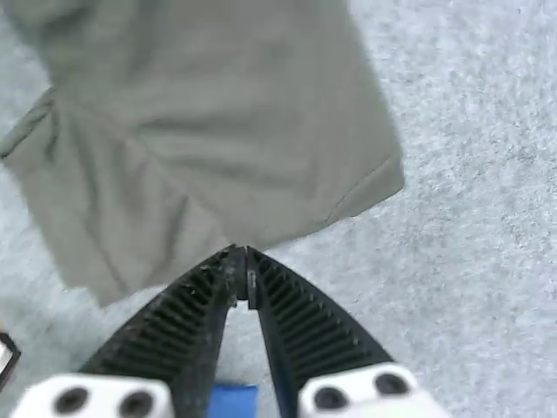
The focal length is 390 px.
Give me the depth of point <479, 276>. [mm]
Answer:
Somewhere near 303 millimeters.
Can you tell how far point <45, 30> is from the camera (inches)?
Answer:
Roughly 8 inches.
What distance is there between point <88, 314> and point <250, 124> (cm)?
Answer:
Just about 16 centimeters.
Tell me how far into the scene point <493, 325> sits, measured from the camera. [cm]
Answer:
Roughly 32 centimeters.
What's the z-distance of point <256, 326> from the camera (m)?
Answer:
About 0.29 meters from the camera.
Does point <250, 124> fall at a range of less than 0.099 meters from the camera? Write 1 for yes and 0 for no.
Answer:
0
